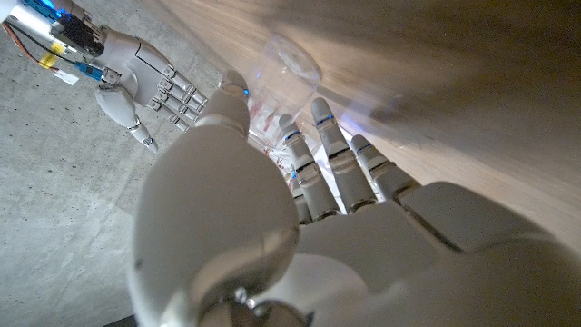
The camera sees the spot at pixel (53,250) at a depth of 80.6 centimeters.
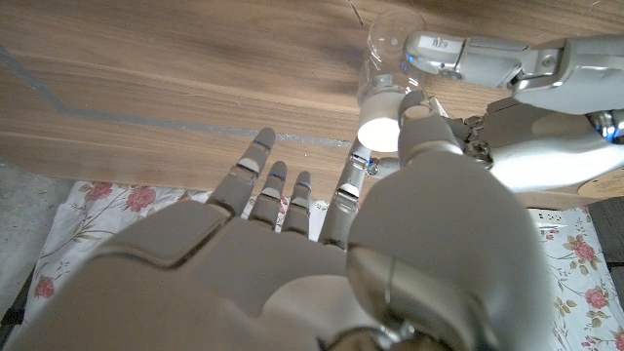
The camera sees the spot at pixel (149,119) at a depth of 33.2 centimeters.
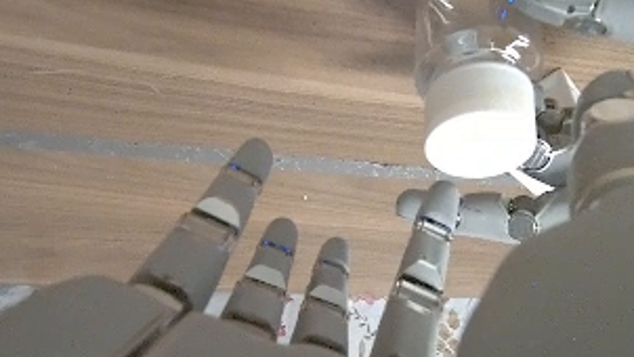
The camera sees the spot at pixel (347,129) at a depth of 35.6 centimeters.
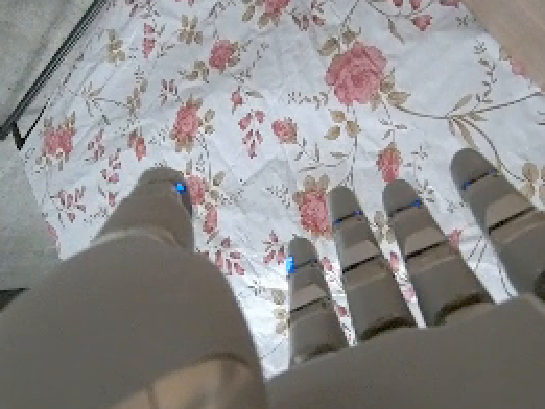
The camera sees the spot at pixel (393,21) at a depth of 60.3 centimeters.
